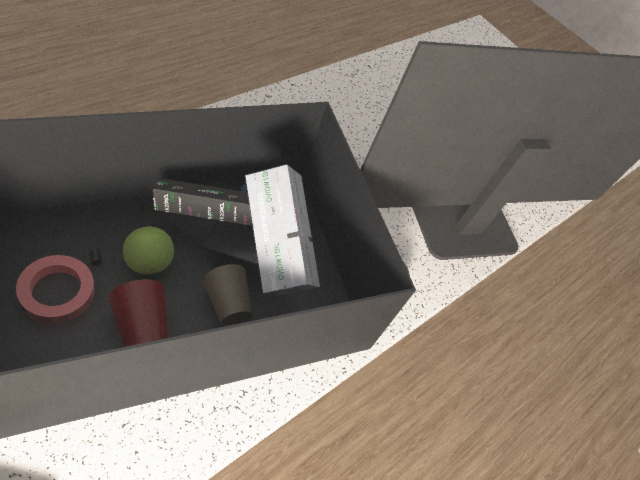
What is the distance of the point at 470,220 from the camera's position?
1.179m

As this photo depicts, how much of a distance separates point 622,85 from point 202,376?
2.746 ft

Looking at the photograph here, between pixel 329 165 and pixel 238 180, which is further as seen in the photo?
pixel 238 180

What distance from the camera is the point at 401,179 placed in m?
1.044

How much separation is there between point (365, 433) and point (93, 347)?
114.6cm

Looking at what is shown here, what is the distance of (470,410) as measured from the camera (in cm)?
196.3

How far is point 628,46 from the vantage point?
343.0 centimetres

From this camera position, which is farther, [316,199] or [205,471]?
[316,199]

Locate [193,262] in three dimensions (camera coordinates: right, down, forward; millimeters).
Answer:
(-230, 41, 1032)

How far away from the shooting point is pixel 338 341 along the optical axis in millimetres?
930

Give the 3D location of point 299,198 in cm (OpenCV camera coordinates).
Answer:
(-3.3, -6.7, 91.6)

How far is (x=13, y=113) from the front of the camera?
2195 millimetres

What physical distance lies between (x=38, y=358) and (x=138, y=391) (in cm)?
18.0

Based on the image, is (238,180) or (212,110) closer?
(212,110)

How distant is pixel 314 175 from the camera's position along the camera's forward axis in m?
1.139

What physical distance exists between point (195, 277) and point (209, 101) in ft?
5.386

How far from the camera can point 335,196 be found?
1.060 meters

